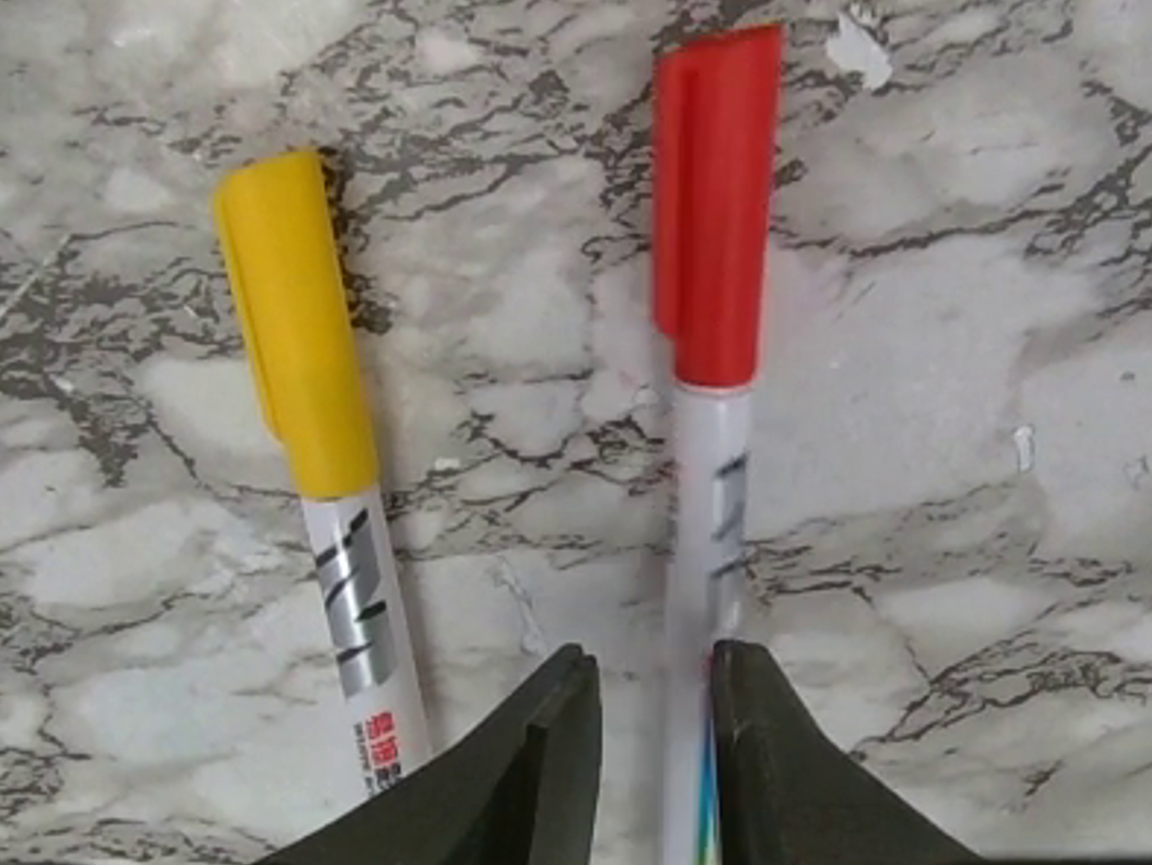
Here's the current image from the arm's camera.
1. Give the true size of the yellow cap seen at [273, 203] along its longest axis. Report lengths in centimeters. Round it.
4 cm
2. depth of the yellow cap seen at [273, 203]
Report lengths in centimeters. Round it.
13 cm
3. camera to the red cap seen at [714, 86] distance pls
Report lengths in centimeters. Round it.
13 cm
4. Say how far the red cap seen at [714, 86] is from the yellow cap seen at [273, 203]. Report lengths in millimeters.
52 mm
